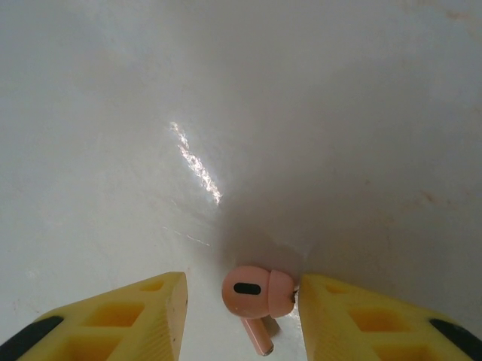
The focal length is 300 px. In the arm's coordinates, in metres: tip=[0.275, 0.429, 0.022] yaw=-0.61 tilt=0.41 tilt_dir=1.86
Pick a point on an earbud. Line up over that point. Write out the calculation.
Earbud: pixel (257, 293)
Spot straight below the gripper: (243, 286)
Offset right in the picture: about 0.005 m
Offset up in the picture: about 0.001 m
Picture right, in the arm's axes = (cos(yaw), sin(yaw)) = (cos(-0.61), sin(-0.61)) = (0.820, -0.573)
Picture up, in the arm's axes = (-sin(yaw), cos(yaw)) = (0.573, 0.820)
Move = offset right * picture right + offset up * picture up = 0.005 * (0.820, -0.573) + 0.001 * (0.573, 0.820) = (0.005, -0.002) m
New position = tip + move = (0.275, 0.429) + (0.005, -0.002) = (0.280, 0.427) m
Distance to move = sqrt(0.005^2 + (-0.002)^2) = 0.005 m
Lined up before moving (within 0.02 m)? 0.005 < 0.02, so yes
